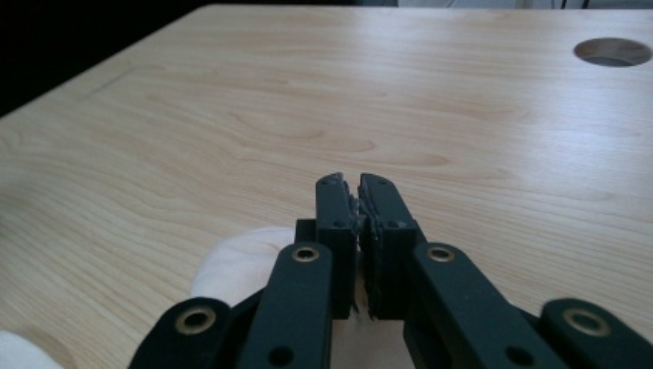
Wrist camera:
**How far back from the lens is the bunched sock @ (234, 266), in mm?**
127mm.

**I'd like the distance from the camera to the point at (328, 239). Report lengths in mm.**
81mm.

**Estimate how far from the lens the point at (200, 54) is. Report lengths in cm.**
40.8cm.

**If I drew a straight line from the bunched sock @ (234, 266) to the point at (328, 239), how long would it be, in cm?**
6.1cm.

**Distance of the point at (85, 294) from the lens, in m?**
0.186m.

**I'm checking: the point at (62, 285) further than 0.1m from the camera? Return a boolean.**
True

